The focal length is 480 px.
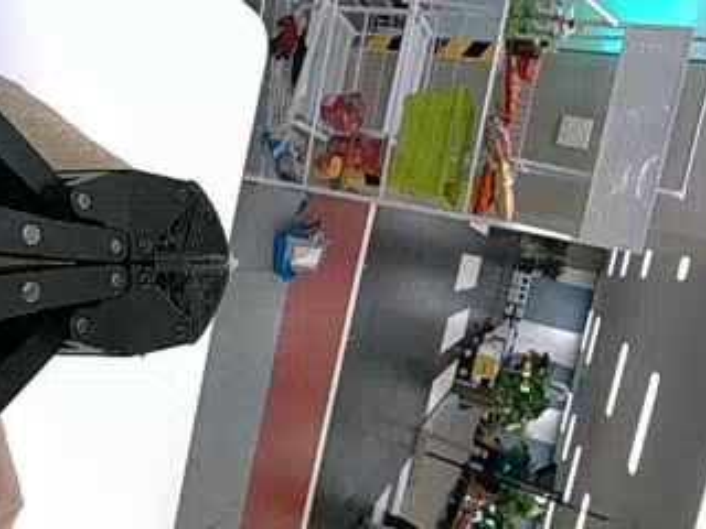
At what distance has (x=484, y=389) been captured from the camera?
28.517ft

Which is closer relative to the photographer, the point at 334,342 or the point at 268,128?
the point at 268,128

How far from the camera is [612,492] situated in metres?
6.193

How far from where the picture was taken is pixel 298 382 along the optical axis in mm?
2888

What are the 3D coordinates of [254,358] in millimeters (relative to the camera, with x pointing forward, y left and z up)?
(2330, 464, -450)

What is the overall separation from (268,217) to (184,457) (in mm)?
1582

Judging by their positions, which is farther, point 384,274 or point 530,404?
point 530,404

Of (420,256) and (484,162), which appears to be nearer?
(484,162)

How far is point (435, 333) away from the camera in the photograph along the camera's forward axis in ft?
19.893

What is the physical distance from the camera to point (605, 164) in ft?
4.783

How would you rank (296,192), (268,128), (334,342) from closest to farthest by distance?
(268,128) → (296,192) → (334,342)

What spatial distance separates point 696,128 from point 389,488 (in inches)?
204.03

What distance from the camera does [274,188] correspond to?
2.140 meters

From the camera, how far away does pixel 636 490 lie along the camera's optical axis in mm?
5265

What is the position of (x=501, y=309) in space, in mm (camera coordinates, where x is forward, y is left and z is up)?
(12766, -4074, -1236)

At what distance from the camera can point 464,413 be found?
9.131m

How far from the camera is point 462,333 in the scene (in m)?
8.093

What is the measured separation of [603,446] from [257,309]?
747.2cm

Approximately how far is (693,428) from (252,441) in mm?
3897

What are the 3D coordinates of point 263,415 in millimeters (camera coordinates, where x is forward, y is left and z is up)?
(2579, 468, -804)

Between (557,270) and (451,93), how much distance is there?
12950 millimetres

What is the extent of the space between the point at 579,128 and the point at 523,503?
10.844 m

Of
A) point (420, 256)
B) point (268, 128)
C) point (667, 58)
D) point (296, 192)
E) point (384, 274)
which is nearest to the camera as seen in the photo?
point (667, 58)
